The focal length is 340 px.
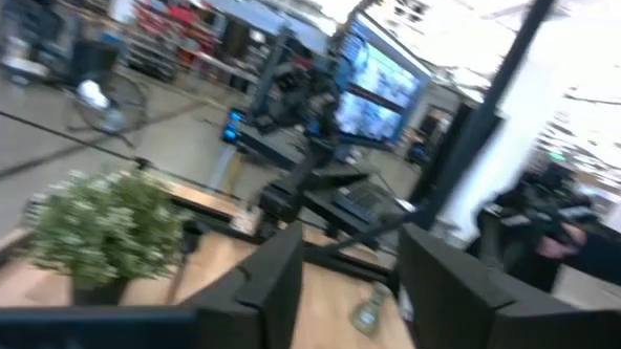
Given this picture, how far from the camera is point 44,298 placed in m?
0.426

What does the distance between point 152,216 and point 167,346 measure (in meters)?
0.446

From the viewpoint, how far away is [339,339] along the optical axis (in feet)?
1.913

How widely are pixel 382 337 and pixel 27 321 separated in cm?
69.0

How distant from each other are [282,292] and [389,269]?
859 mm

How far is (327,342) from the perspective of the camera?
56.5 cm

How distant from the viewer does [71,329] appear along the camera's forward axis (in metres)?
0.036

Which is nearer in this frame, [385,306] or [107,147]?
[385,306]

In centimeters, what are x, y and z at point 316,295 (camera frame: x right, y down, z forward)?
(1.2, 23.6, 66.1)

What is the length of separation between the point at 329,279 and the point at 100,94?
3.070 m

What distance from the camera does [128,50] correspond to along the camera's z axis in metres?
3.269

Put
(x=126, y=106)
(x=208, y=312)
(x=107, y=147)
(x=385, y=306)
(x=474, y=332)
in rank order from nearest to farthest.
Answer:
1. (x=208, y=312)
2. (x=474, y=332)
3. (x=385, y=306)
4. (x=107, y=147)
5. (x=126, y=106)

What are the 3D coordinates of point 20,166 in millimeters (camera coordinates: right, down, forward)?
(-1520, -44, 1816)

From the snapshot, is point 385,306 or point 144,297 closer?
point 144,297

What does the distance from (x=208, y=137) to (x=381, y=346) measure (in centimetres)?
299.4

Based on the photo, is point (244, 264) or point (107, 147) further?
point (107, 147)

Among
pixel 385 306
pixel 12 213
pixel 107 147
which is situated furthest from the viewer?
pixel 107 147

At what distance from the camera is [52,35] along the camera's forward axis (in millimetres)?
3456

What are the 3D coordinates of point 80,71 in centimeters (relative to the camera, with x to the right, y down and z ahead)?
(-200.1, -89.4, 300.7)

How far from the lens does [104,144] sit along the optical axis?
93.03 inches

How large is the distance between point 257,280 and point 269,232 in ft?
2.443

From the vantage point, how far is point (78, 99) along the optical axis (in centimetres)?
275.8

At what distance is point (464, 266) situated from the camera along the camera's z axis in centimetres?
7.3
